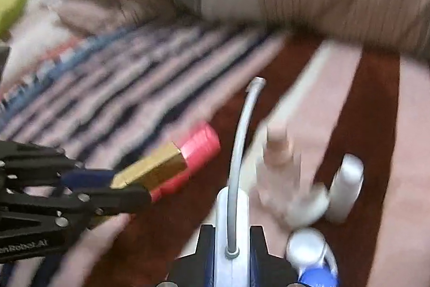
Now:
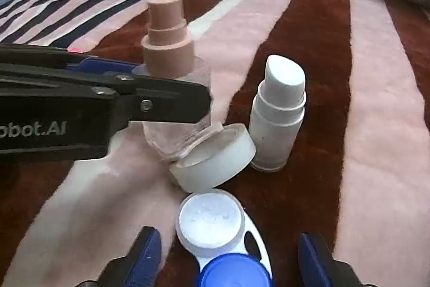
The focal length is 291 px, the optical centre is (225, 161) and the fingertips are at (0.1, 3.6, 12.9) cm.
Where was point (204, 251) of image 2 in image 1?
[301, 266]
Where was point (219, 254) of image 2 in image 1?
[310, 268]
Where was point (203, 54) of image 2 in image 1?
[295, 133]
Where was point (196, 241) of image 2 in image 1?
[298, 260]
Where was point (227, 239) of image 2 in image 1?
[314, 259]
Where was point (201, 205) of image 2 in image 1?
[300, 239]
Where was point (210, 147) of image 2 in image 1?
[304, 203]
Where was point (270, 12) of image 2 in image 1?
[338, 90]
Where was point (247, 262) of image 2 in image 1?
[325, 273]
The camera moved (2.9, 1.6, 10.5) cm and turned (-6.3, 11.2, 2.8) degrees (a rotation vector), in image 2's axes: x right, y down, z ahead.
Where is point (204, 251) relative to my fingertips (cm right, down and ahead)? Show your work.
In image 1: (301, 266)
Lens distortion: too large to triangulate
Depth by eye ≈ 11.7 cm
Right of the camera ≈ -0.9 cm
Down from the camera ≈ 3.8 cm
From the fingertips = (right, down, depth) − fingertips = (-0.9, 3.8, 11.7) − (0.1, 3.6, 12.9) = (-1.0, 0.2, -1.2) cm
Between the fingers? yes
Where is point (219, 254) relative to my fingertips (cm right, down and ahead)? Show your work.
In image 1: (310, 268)
Lens distortion: too large to triangulate
Depth by eye ≈ 11.7 cm
Right of the camera ≈ -0.2 cm
Down from the camera ≈ 3.9 cm
From the fingertips = (right, down, depth) − fingertips = (-0.2, 3.9, 11.7) − (0.1, 3.6, 12.9) = (-0.3, 0.3, -1.2) cm
Between the fingers? yes
